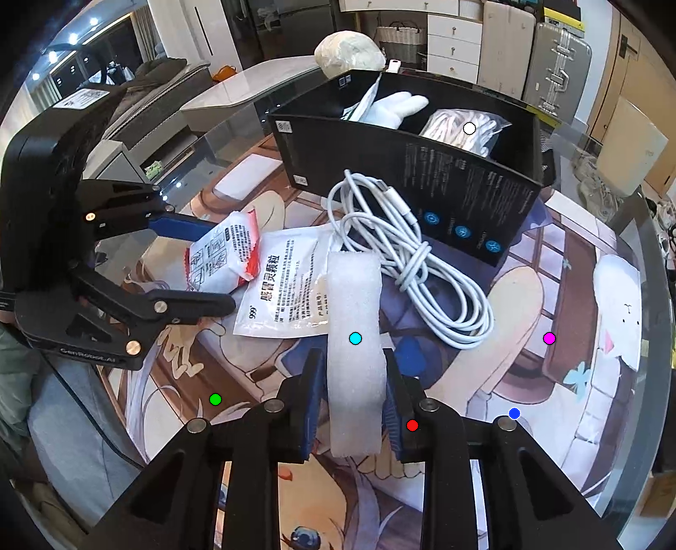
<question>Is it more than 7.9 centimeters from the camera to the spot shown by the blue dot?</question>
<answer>yep</answer>
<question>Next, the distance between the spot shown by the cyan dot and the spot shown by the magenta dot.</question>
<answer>about 12.8 centimeters</answer>
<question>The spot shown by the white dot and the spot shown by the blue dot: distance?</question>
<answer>about 18.8 centimeters</answer>
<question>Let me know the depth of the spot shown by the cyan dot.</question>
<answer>about 9.9 centimeters</answer>
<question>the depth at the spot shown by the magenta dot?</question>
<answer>about 12.7 centimeters</answer>
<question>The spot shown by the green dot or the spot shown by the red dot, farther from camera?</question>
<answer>the spot shown by the green dot</answer>
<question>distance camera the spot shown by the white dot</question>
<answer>about 14.4 centimeters</answer>
